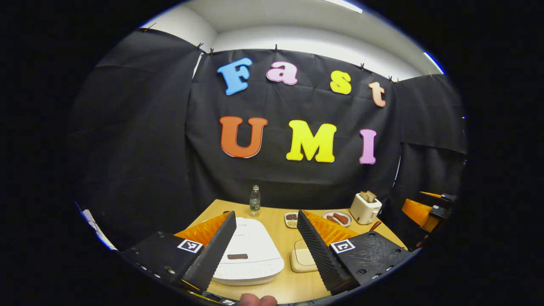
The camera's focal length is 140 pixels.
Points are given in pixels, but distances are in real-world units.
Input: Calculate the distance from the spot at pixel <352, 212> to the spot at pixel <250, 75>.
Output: 49.0 in
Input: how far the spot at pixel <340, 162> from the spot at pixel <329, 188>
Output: 9.0 in
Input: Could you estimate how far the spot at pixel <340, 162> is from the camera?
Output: 33.9 in
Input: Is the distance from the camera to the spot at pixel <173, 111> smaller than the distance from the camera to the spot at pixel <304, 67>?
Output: yes
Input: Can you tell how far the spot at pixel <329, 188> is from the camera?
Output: 34.6 in
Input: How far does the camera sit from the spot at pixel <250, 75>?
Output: 31.3 in
